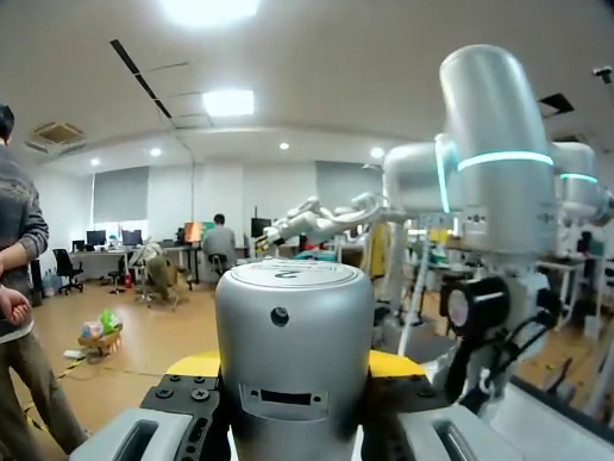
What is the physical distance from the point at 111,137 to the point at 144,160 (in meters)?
1.10

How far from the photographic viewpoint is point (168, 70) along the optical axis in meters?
1.81

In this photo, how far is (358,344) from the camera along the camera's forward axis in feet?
0.23

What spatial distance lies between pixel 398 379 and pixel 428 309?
133.48 inches

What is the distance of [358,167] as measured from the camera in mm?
5042

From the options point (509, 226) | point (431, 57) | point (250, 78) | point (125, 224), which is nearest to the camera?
point (509, 226)

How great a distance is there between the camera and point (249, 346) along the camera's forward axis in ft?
0.21

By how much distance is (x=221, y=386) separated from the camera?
7.3 centimetres

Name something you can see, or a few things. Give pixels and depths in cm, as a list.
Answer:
- inspection probe (294,309): 6.3 cm

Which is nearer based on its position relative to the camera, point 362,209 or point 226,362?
point 226,362

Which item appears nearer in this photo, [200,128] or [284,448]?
[284,448]

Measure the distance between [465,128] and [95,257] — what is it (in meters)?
5.85

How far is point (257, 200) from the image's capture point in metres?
4.67

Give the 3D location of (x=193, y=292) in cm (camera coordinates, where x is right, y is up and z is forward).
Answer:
(-193.1, -103.7, 388.7)

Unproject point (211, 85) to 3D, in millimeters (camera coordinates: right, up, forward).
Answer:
(-1020, 1597, 2272)

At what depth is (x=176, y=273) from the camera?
314.8cm

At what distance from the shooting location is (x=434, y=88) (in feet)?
7.46

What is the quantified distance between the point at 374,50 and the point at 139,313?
3966 mm
